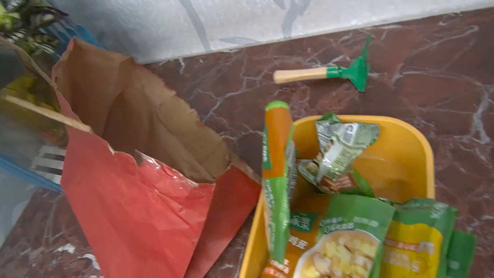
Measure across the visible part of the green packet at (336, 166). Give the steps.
Physical size ≈ 7.5 cm
Edge pixels: (334, 192), (341, 122)
Size in pixels = √((341 - 334)² + (192 - 122)²) = 70 px
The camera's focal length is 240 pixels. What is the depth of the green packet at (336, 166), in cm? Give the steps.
Depth = focal length · physical size / size in pixels = 240 · 7.5 / 70 = 25.7 cm
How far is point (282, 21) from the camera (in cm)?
51.1
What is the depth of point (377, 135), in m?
0.269
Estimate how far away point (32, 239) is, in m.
0.516
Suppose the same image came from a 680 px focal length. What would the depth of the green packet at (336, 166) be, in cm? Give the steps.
Depth = focal length · physical size / size in pixels = 680 · 7.5 / 70 = 72.9 cm
